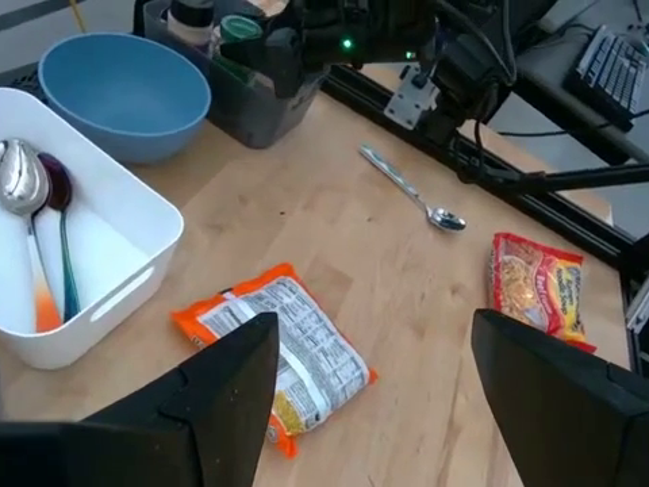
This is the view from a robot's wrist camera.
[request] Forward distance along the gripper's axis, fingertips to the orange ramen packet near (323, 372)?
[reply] 19.9 cm from the fingertips.
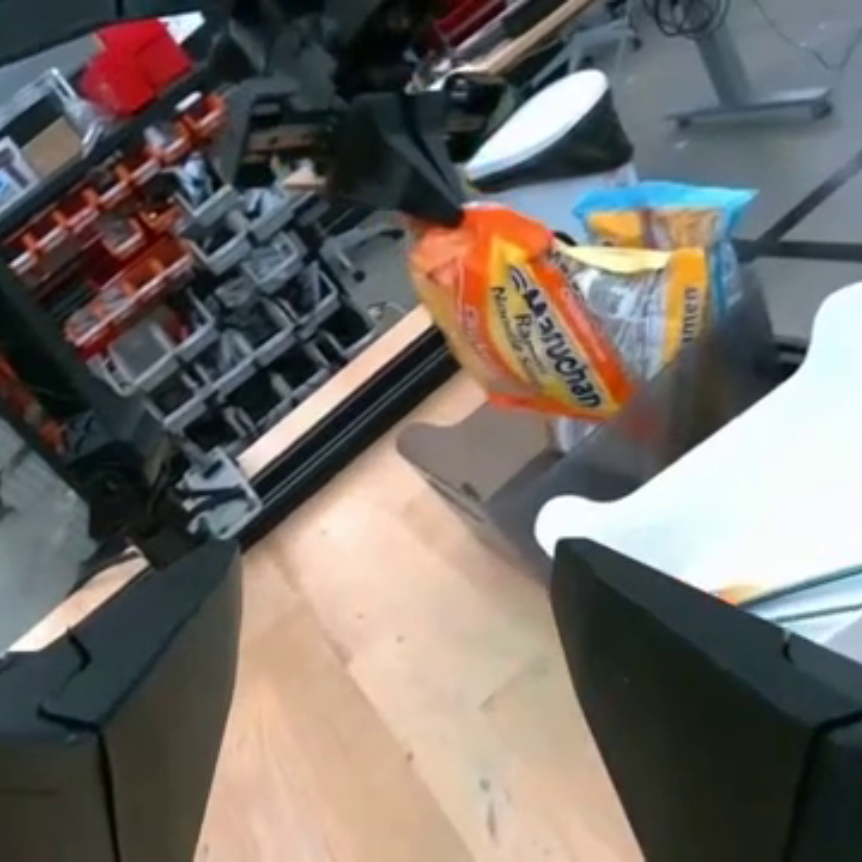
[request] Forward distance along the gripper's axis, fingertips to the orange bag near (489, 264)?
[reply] 29.8 cm from the fingertips.
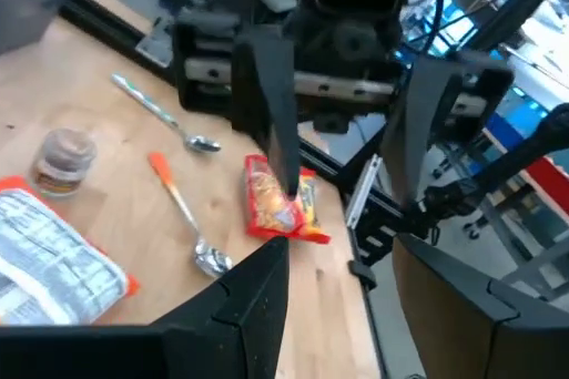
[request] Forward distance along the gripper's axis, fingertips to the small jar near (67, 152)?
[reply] 19.1 cm from the fingertips.
